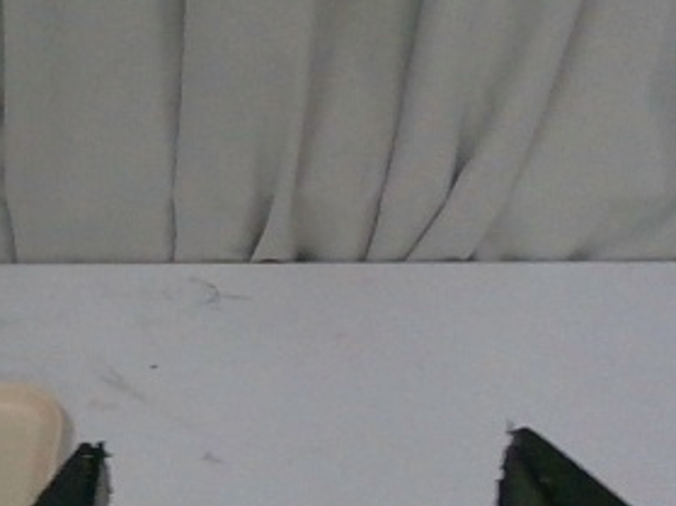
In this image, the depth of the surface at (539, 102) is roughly 55.9 centimetres.
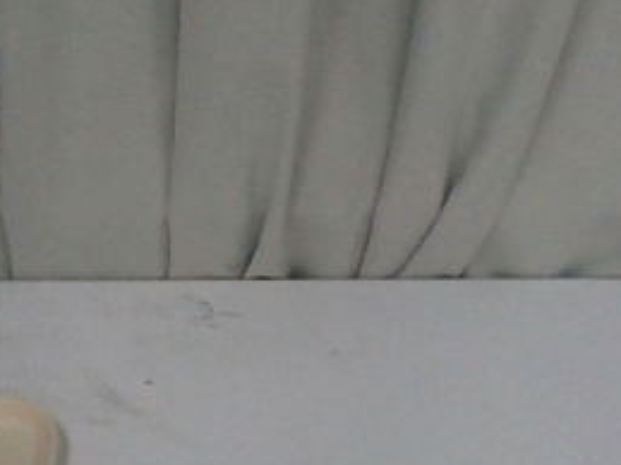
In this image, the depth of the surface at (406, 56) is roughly 53.5 centimetres.
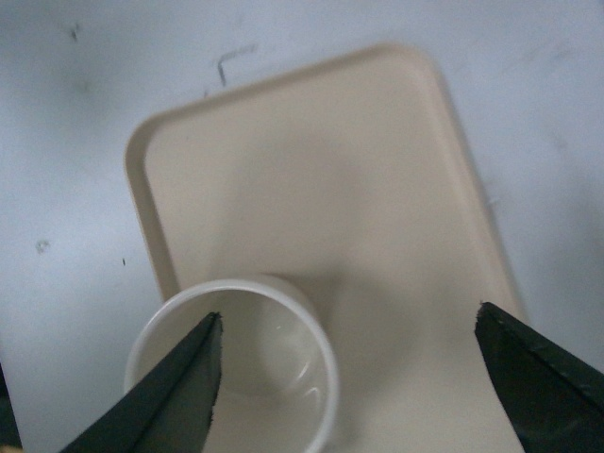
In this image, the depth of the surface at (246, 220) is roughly 26.1 centimetres.
